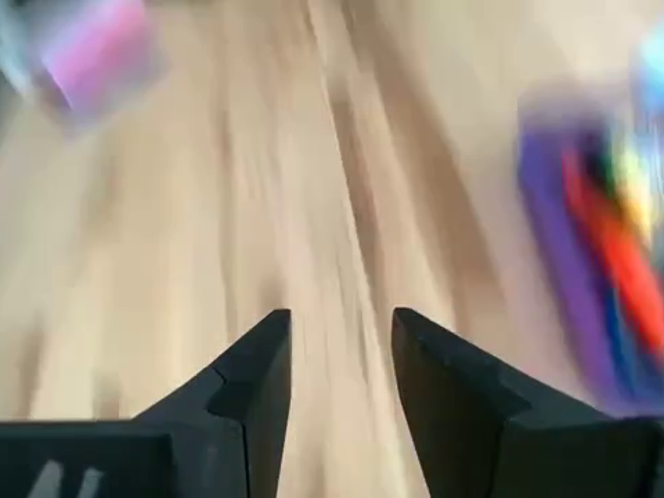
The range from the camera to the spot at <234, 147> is 36.1 cm.
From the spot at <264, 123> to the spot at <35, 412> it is 26.6 cm.
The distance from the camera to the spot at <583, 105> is 36.5 cm.
